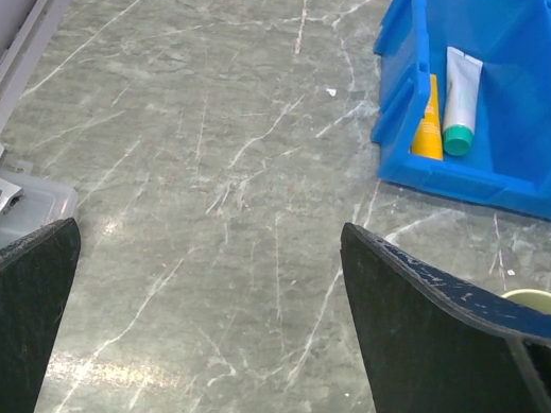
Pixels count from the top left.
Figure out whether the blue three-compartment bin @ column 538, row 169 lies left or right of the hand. right
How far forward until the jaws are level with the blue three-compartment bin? 0.196 m
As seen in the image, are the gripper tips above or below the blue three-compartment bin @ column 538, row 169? below
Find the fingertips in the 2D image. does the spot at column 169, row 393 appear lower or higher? lower
